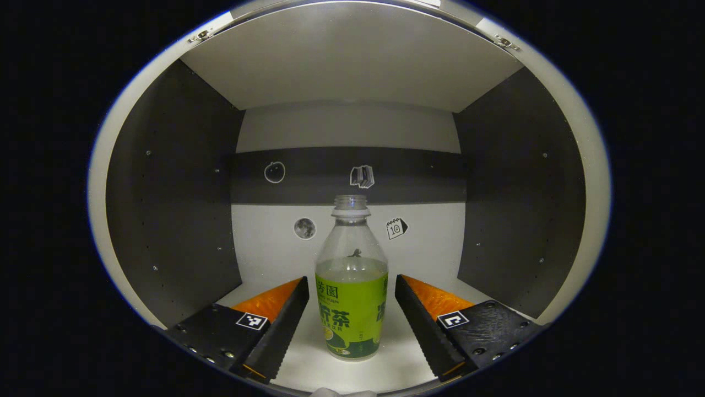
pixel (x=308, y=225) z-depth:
0.296 meters
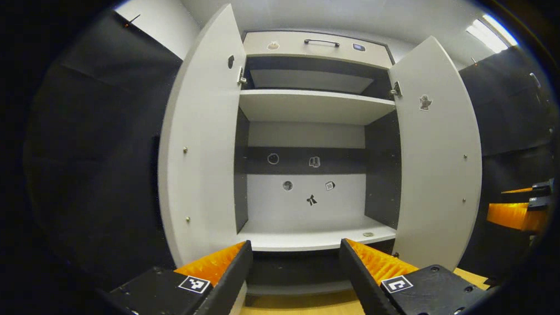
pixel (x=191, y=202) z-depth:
0.206 meters
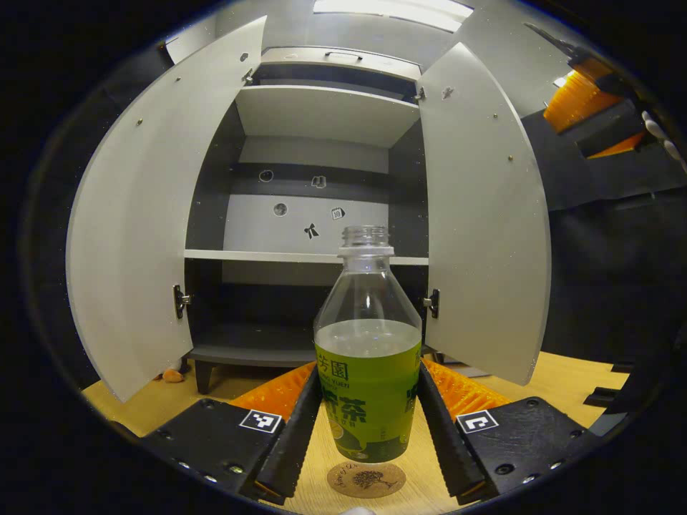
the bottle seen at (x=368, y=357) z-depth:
0.093 meters
